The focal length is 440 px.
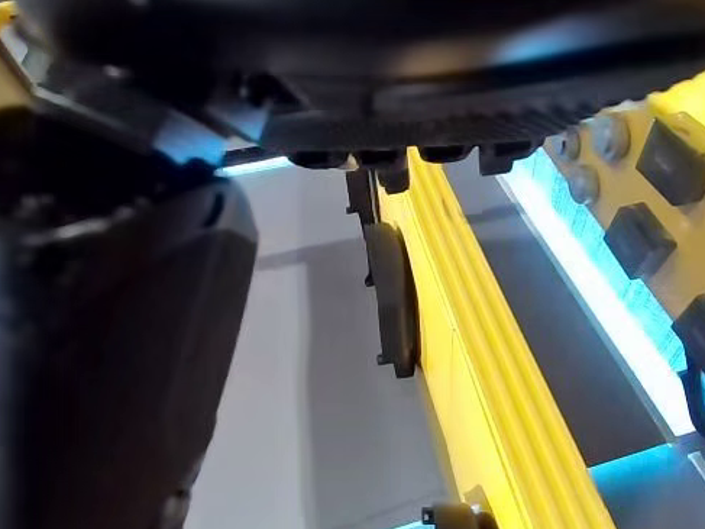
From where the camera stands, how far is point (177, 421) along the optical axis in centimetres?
6.7

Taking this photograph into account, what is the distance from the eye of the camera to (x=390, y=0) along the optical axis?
45 mm

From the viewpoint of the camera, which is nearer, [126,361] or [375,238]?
[126,361]

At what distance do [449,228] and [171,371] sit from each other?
30.5 cm

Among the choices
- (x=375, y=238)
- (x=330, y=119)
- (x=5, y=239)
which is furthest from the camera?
(x=375, y=238)

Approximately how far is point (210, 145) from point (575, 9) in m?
0.049

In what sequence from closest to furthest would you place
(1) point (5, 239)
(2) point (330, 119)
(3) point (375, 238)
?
(1) point (5, 239) < (2) point (330, 119) < (3) point (375, 238)

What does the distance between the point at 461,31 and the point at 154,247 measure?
4.4 cm

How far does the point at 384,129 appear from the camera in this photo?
0.228ft

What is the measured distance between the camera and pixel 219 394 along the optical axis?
0.263 feet

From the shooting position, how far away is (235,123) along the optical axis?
2.52 inches

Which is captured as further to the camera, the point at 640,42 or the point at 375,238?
the point at 375,238

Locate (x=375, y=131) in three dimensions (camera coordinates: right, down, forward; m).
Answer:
(0.004, -0.022, 0.070)

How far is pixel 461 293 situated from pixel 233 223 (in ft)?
0.867

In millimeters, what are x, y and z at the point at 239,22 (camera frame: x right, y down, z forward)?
(-13, -27, 48)

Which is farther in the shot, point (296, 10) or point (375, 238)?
point (375, 238)

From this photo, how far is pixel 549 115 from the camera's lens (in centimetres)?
6.3

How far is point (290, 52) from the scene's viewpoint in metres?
0.051

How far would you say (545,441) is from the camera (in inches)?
9.85

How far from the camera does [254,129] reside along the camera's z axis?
67 mm

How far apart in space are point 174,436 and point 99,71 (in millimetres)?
52

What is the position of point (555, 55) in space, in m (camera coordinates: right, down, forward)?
(0.024, -0.024, 0.050)

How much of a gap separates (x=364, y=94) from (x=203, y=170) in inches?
0.98
